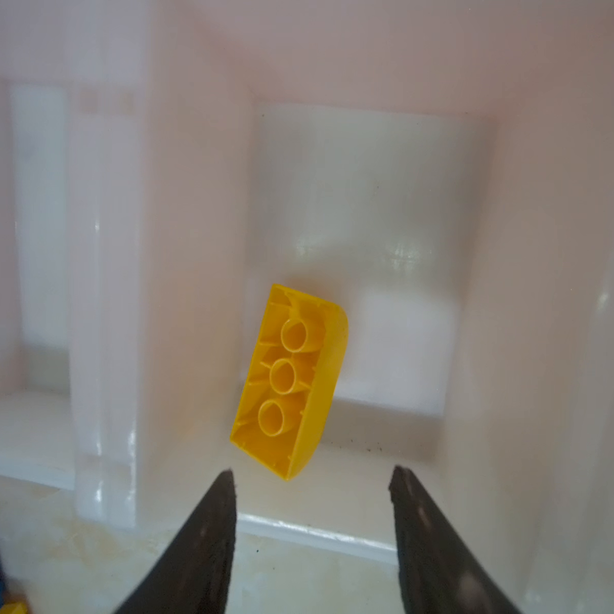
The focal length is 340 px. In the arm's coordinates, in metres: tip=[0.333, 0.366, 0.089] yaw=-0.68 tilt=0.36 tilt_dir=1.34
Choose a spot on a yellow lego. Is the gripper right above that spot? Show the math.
Yellow lego: at (291, 380)
Going straight down, the gripper lands at: (328, 401)
Gap right in the image ≈ -0.015 m
Gap up in the image ≈ 0.009 m
Image right, in the arm's axes = (cos(yaw), sin(yaw)) = (cos(-0.68), sin(-0.68)) = (0.778, -0.629)
Image up, in the arm's axes = (-sin(yaw), cos(yaw)) = (0.629, 0.778)
Move = gap right × image right + gap up × image up = -0.015 × (0.778, -0.629) + 0.009 × (0.629, 0.778) = (-0.006, 0.016) m
Goal = tip + move = (0.333, 0.366) + (-0.006, 0.016) = (0.327, 0.382) m
Distance to move = √((-0.006)² + 0.016²) = 0.017 m
Lined up (within 0.02 m)? 0.017 < 0.02, so yes
